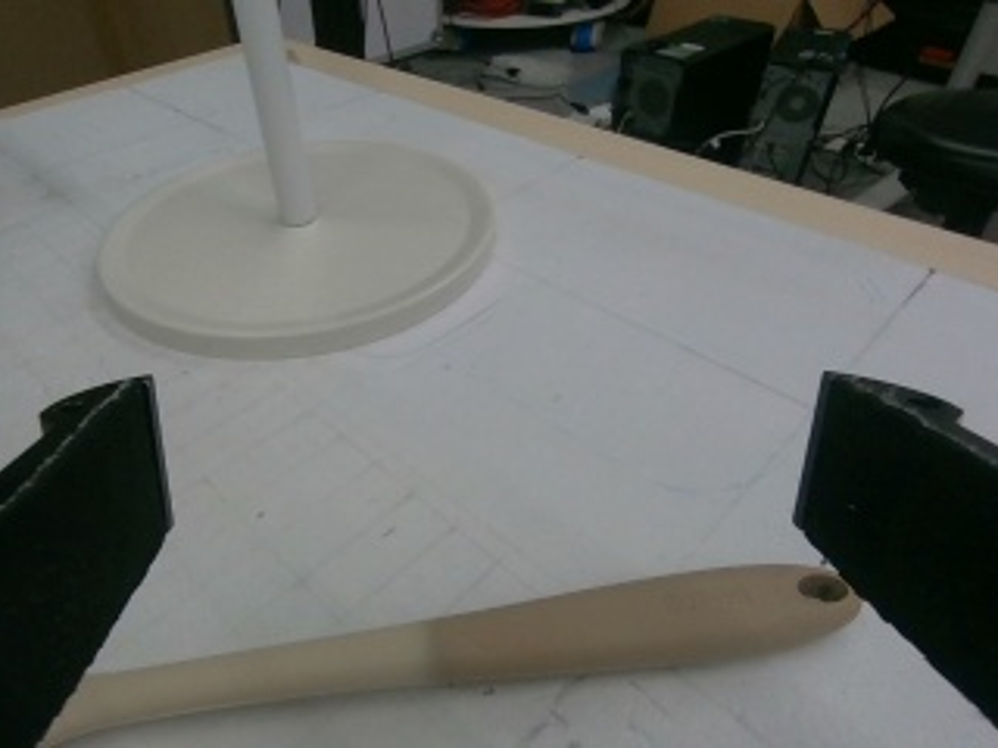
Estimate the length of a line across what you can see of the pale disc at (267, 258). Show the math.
Real span ≈ 19.7 cm
Edges: (106, 289), (495, 215)
Span in pixels = sqrt((495 - 106)^2 + (289 - 215)^2) = 396 px
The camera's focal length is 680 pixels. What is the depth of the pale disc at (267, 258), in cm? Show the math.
Depth = focal length * real span / span in pixels = 680 * 19.7 / 396 = 33.8 cm
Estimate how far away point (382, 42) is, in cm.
253.7
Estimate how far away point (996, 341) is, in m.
0.273
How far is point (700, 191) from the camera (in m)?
0.390
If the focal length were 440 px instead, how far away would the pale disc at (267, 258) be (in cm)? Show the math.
Depth = focal length * real span / span in pixels = 440 * 19.7 / 396 = 21.9 cm
